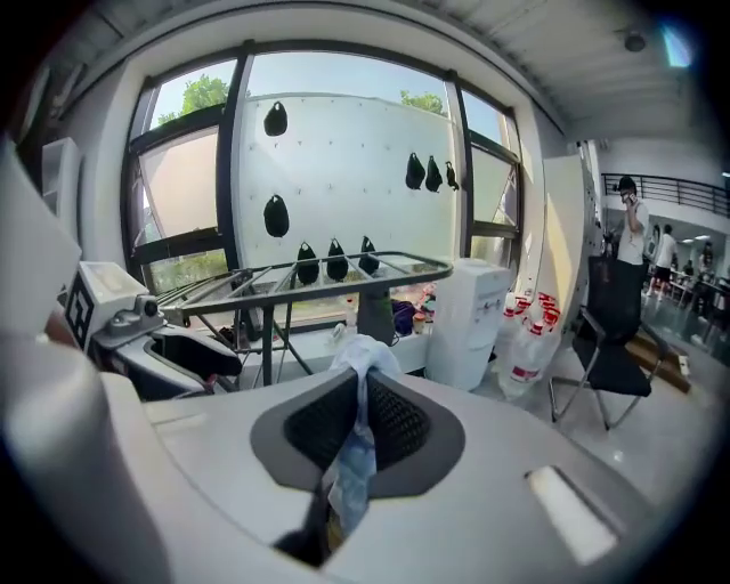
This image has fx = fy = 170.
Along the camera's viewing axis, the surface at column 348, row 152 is 947 mm out.
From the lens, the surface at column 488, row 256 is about 1671 mm away.
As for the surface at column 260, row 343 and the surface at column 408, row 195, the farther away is the surface at column 408, row 195.
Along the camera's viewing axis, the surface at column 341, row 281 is 1147 mm out.
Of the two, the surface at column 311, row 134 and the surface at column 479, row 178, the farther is the surface at column 479, row 178.
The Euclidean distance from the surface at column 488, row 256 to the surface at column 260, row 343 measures 2267 mm.
